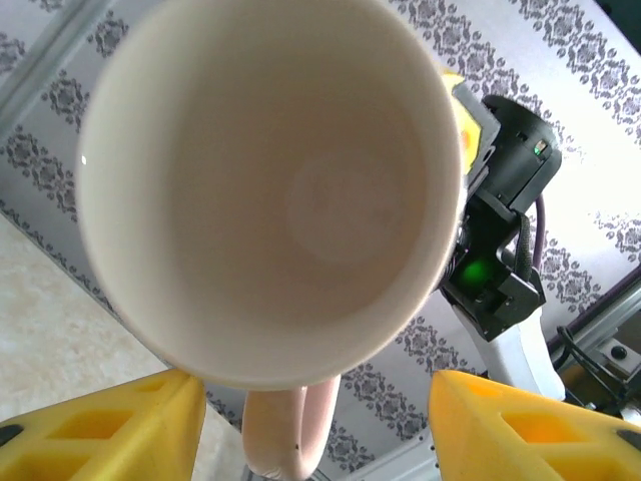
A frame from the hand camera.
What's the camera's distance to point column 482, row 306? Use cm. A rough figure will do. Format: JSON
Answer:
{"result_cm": 29}
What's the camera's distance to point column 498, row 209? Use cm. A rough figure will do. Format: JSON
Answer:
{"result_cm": 26}
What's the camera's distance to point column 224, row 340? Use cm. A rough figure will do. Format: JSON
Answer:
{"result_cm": 9}
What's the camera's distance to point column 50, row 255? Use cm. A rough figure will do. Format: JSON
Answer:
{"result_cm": 75}
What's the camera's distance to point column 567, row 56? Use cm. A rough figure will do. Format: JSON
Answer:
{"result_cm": 65}
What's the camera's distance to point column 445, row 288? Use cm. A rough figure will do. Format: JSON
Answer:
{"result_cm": 31}
